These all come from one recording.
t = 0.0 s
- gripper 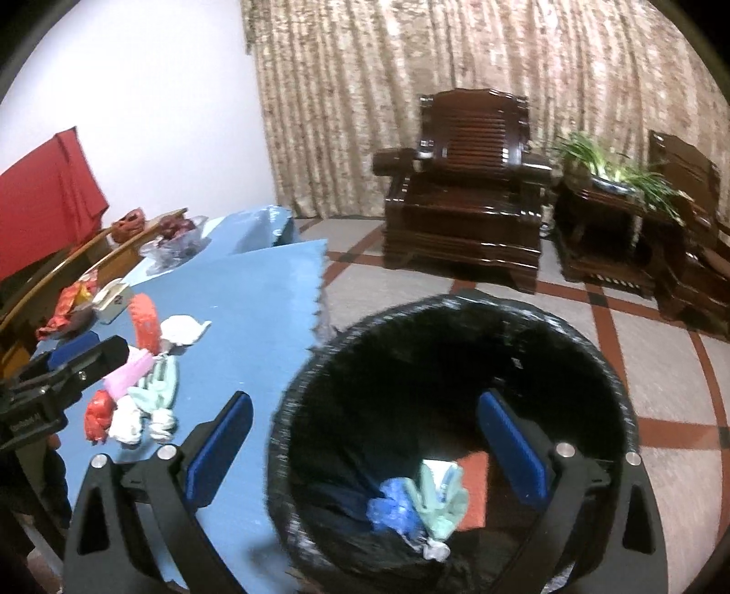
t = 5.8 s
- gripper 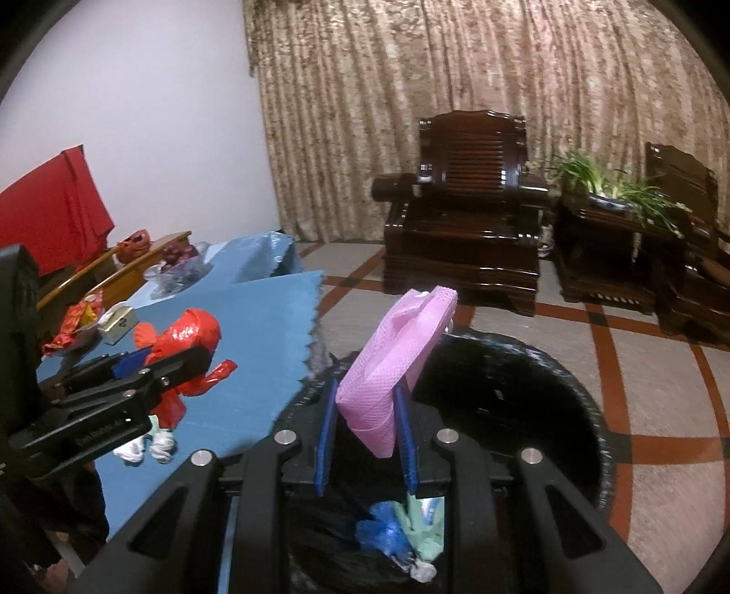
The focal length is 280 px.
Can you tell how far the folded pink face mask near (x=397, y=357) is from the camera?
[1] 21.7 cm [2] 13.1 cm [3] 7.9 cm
2

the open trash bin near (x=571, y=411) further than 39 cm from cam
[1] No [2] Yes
1

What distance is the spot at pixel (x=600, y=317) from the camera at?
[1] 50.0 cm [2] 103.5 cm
2

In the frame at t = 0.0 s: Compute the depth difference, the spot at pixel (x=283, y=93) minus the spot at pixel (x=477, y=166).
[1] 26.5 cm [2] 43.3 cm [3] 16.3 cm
2

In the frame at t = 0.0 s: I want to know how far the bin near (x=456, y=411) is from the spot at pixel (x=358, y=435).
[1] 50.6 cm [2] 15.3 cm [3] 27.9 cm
2

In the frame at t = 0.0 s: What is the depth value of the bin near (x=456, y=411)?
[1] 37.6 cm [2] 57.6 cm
1

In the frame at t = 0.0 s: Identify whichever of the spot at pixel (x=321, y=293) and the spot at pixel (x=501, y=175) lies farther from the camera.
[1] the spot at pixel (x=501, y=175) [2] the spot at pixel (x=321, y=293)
1

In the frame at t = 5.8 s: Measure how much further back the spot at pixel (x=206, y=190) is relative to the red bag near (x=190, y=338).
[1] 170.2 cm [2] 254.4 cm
1

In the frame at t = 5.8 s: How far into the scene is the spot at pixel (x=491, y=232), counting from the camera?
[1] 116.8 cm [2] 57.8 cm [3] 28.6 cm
1

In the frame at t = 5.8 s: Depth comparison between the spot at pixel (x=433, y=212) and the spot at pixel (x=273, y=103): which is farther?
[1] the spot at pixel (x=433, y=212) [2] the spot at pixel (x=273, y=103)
2

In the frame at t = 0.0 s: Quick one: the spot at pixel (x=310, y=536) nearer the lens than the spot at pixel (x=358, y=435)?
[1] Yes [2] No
1

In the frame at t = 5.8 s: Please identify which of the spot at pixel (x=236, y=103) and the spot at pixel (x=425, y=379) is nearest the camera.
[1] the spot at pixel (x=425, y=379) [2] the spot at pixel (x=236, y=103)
1

